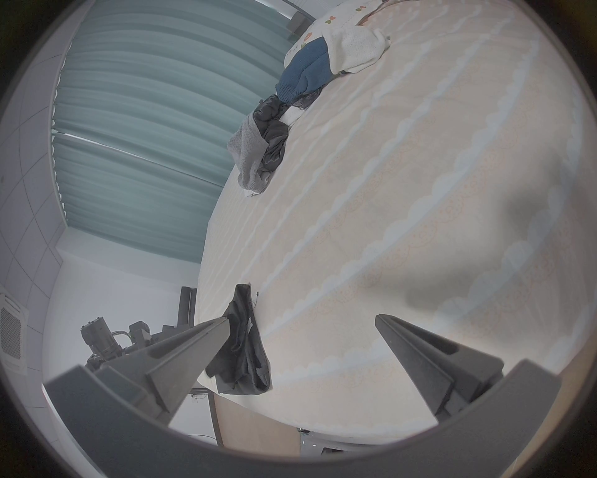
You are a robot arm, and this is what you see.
[request] Estimate the distance from the camera to pixel 303,345.
[reply] 17.2 cm
[request] Estimate the distance from the camera to pixel 349,144.
[reply] 19.4 cm
[request] Estimate the distance from the camera to pixel 203,241.
[reply] 217.7 cm
[request] Estimate the distance from the camera to pixel 323,179.
[reply] 22.2 cm
[request] Estimate the distance from the camera to pixel 229,196.
[reply] 88.0 cm
[request] Estimate the distance from the camera to pixel 164,143.
[reply] 109.7 cm
